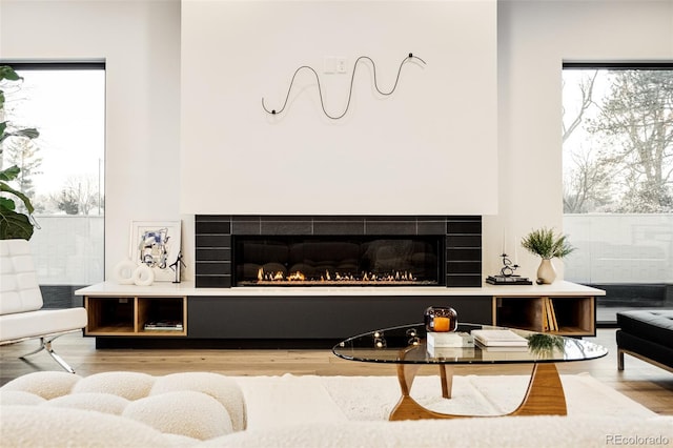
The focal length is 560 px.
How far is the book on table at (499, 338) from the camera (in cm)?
255.3
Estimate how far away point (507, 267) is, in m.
4.562
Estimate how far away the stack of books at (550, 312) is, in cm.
429.7
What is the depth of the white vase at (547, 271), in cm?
459.4
